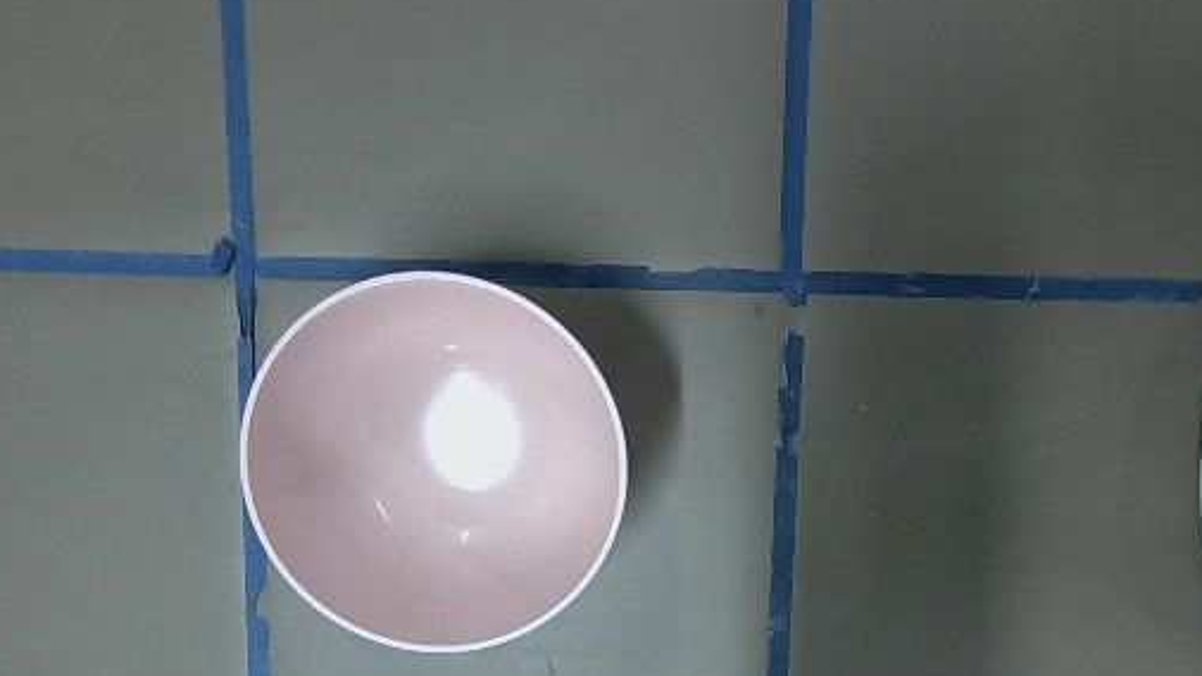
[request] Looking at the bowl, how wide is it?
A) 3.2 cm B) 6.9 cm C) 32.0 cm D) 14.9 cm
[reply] D
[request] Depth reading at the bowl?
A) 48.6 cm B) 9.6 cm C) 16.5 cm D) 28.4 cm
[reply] A
